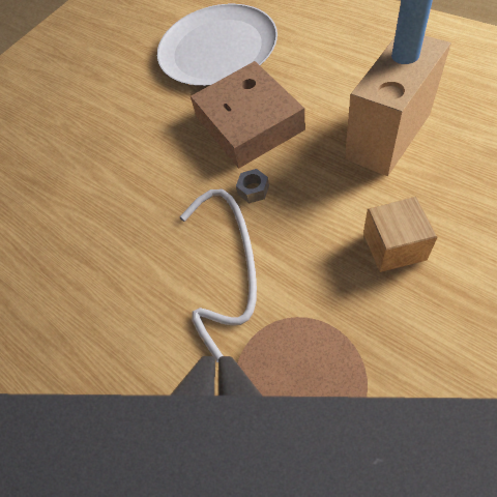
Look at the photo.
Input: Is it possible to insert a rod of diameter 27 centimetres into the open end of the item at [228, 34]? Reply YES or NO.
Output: NO
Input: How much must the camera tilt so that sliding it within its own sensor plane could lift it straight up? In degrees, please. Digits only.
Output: 60
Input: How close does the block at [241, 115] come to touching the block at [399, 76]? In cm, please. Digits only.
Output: 5
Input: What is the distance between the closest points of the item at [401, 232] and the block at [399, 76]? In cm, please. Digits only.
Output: 5
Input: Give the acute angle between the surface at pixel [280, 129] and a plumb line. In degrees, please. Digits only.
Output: 0
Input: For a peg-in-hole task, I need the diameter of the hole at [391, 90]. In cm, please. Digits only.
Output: 2
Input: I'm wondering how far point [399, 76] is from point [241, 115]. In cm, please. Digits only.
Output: 14
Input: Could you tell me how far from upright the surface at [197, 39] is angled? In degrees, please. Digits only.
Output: 90
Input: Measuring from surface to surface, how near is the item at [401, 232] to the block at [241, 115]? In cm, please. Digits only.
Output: 12
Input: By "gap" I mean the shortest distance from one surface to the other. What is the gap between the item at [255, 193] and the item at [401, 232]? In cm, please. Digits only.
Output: 9
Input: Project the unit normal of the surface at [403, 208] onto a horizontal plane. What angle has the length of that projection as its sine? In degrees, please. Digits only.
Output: 0
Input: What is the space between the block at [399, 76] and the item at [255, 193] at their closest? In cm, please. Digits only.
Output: 7
